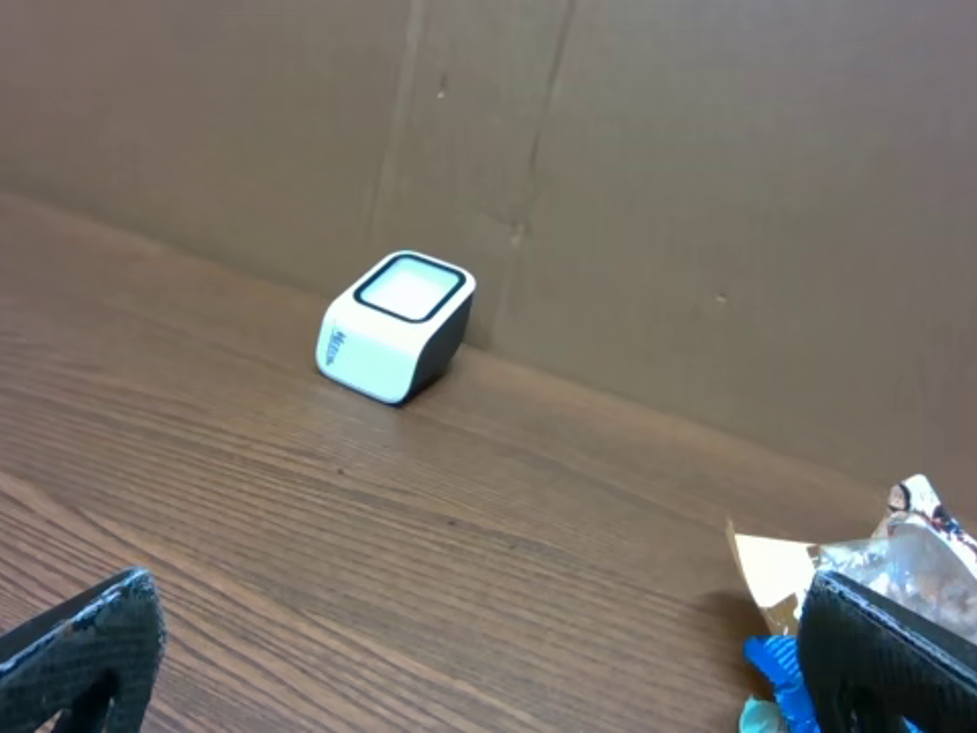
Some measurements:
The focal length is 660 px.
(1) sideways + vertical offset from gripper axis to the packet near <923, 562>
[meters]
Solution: right 0.251, then down 0.184
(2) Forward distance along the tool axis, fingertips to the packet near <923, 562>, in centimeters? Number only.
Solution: 22.0
